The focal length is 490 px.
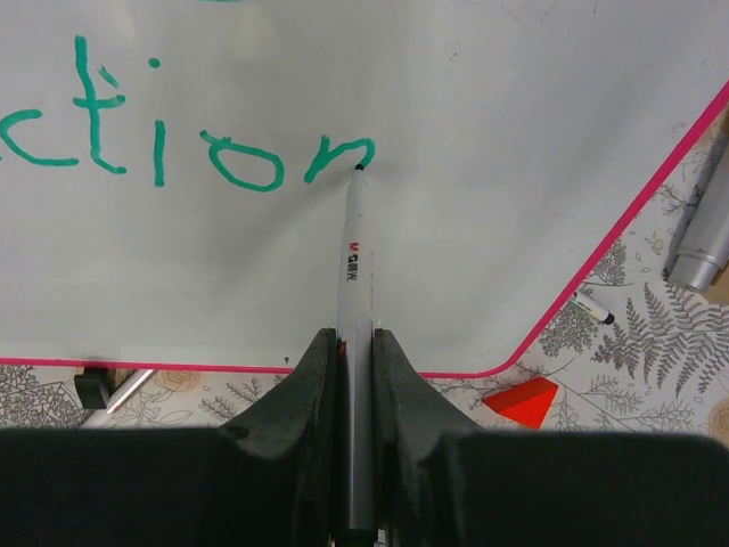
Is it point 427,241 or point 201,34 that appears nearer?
point 201,34

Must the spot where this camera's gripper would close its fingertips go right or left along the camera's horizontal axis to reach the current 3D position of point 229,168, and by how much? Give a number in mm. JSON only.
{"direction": "left", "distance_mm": 47}

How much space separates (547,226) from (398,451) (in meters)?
0.175

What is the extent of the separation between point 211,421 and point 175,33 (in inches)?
9.66

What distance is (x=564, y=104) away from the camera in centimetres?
17.0

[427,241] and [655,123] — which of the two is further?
[427,241]

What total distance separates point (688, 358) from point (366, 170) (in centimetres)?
33.6

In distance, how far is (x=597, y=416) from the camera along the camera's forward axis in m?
0.371

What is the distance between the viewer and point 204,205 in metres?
0.195

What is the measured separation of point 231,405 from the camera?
0.320 meters

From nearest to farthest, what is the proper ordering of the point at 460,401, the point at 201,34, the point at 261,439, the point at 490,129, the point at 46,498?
1. the point at 46,498
2. the point at 261,439
3. the point at 201,34
4. the point at 490,129
5. the point at 460,401

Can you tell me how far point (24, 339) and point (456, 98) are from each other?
24.9 centimetres

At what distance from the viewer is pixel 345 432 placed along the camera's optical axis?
10.4 centimetres

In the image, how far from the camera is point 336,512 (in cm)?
9.1

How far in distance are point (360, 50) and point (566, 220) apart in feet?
0.390

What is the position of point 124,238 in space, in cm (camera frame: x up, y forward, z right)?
(1.5, 20.6, -10.1)

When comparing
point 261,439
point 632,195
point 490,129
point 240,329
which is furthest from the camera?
point 240,329

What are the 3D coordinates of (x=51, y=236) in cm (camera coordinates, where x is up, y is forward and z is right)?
(1.5, 20.3, -13.1)

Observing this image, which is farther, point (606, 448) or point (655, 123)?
point (655, 123)

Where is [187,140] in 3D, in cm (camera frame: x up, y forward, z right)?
(4.6, 17.1, -6.2)

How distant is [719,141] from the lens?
0.373m

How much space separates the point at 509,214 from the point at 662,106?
0.215 feet

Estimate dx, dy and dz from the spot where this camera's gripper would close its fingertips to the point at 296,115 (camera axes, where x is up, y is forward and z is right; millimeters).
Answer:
(73, 16, -20)

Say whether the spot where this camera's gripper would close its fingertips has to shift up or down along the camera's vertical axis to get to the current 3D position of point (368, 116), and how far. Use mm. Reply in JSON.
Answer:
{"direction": "up", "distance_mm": 73}

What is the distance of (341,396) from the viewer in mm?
113

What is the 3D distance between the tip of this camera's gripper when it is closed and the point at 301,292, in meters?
0.097

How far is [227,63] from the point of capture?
0.150 meters
